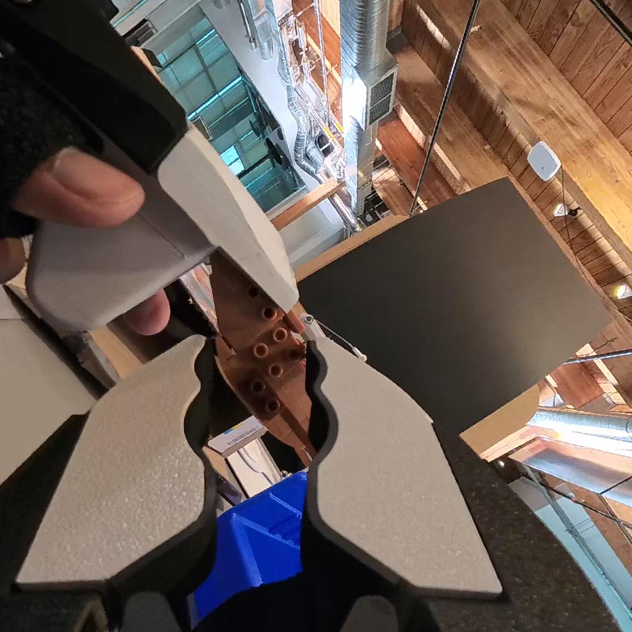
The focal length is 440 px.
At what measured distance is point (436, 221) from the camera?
691 millimetres

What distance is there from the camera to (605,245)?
417.9 centimetres

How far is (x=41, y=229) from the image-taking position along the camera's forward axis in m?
0.102

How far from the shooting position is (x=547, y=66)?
3614 mm

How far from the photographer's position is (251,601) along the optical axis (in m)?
0.122

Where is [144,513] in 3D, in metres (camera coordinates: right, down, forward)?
(-0.029, 0.033, 0.065)

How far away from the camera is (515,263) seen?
2.328 feet

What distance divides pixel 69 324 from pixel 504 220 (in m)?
0.734

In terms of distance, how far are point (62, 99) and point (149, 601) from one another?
3.85 inches

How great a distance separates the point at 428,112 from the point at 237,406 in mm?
5092

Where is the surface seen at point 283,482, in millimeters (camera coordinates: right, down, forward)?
(-23, 110, 272)

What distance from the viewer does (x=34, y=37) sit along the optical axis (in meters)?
0.084

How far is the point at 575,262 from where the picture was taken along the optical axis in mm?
4561

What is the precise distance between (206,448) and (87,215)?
352 millimetres

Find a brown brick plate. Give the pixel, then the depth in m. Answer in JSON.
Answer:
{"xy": [268, 379], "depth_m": 0.135}
